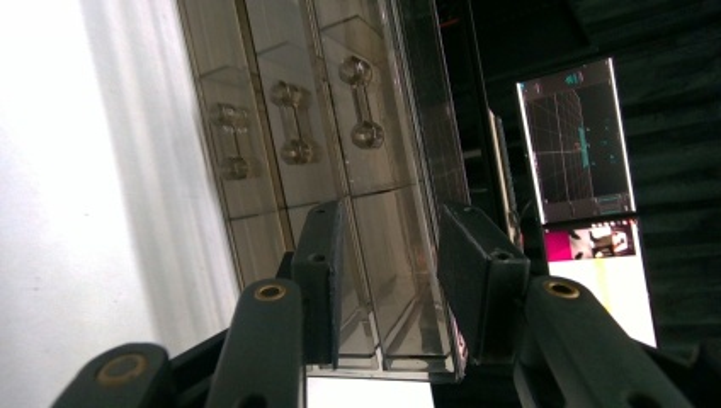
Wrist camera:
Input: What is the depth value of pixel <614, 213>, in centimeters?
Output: Maybe 134 centimeters.
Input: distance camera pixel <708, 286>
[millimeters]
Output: Around 1479 millimeters.
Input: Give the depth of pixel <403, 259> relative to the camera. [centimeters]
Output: Looks like 16 centimeters.
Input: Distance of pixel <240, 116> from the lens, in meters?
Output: I'd estimate 0.17 meters.
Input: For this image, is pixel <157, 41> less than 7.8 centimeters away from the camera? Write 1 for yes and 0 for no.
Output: 0
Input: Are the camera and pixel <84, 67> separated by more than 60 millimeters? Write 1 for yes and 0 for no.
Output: 1
